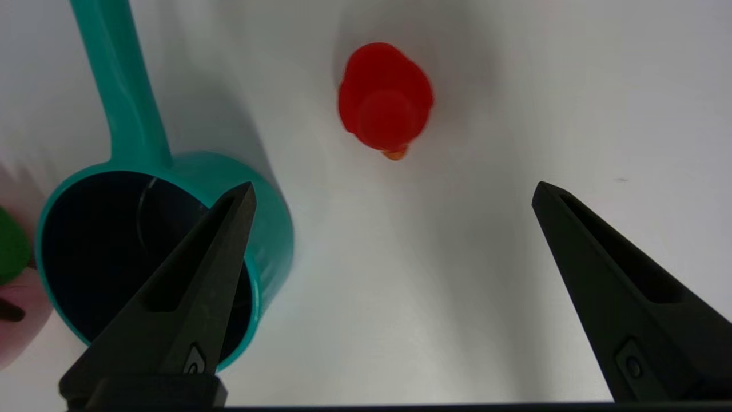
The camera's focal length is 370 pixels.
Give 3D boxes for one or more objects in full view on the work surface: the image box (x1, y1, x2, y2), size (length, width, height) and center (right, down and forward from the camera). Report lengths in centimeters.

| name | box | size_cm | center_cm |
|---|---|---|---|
| red plastic bottle | [339, 43, 433, 160] | [4.5, 4.1, 3.9] | [0.9, -5.2, 17.7] |

